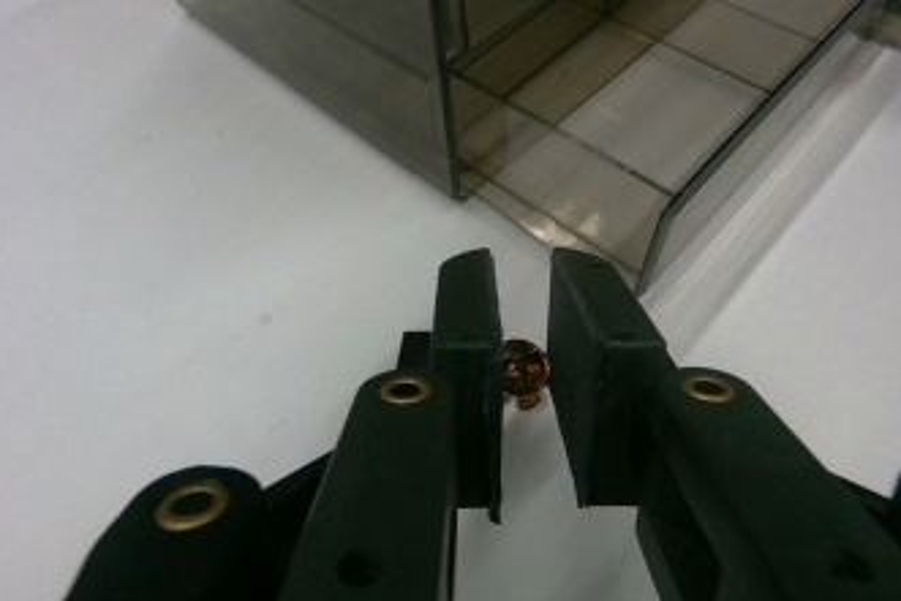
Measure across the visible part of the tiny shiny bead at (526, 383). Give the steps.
Actual span ≈ 1.2 cm
Endpoints: (526, 341), (526, 409)
Span in the image = 409 - 341 = 68 px
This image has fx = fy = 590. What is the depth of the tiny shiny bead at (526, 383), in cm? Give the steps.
Distance from the camera = focal length · actual span / span in the image = 590 · 1.2 / 68 = 10.4 cm
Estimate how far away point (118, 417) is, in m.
0.125
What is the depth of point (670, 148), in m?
0.151
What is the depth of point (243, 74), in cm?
18.1
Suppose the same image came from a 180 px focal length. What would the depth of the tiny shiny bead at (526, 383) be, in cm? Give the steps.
Distance from the camera = focal length · actual span / span in the image = 180 · 1.2 / 68 = 3.2 cm
